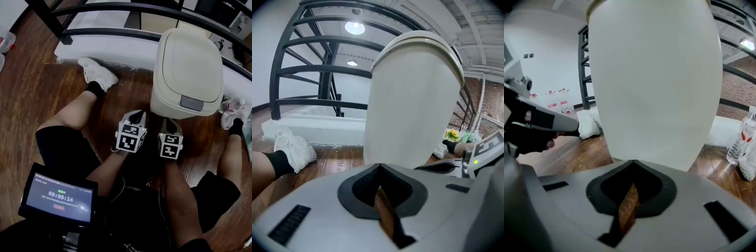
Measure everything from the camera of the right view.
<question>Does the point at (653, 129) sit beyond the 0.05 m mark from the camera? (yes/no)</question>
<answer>yes</answer>
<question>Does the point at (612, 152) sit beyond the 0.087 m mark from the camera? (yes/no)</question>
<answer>yes</answer>
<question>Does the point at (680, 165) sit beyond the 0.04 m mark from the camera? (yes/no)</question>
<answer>yes</answer>
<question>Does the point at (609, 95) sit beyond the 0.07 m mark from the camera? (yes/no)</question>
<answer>yes</answer>
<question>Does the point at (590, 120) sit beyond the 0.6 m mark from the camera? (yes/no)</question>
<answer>no</answer>
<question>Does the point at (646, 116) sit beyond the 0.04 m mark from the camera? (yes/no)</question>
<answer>yes</answer>
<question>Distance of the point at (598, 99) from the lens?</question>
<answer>0.100 m</answer>
